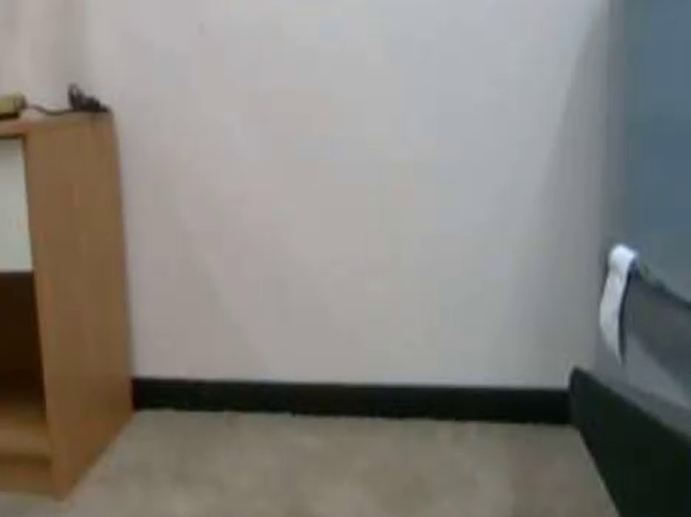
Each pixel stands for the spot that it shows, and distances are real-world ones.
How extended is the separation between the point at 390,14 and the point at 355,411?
1.692 ft

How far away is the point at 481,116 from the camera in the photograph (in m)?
1.251

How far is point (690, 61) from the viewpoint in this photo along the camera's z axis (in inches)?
41.76

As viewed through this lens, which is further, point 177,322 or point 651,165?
point 177,322

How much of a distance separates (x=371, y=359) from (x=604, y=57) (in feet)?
1.684

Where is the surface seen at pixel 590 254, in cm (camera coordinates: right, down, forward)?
(38.7, -0.2, 126.5)

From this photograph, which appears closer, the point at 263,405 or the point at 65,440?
the point at 65,440

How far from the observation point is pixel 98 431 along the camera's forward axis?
1200 mm

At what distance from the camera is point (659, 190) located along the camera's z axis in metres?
1.076

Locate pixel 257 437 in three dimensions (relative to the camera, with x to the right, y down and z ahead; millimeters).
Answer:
(-155, 235, 1260)

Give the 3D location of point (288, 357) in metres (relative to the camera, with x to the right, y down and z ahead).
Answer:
(-0.107, 0.137, 1.338)

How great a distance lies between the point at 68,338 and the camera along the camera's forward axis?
1102mm

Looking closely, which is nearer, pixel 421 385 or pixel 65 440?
pixel 65 440

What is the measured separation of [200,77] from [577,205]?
0.645 meters

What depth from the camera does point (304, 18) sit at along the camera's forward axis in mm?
1256

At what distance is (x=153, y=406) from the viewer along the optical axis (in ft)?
4.486

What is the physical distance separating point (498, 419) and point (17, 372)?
89.4 centimetres

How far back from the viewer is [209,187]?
4.293 feet

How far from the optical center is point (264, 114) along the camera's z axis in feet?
4.212

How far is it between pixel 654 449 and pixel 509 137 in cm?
117.0

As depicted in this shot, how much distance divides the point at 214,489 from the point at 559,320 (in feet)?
1.997
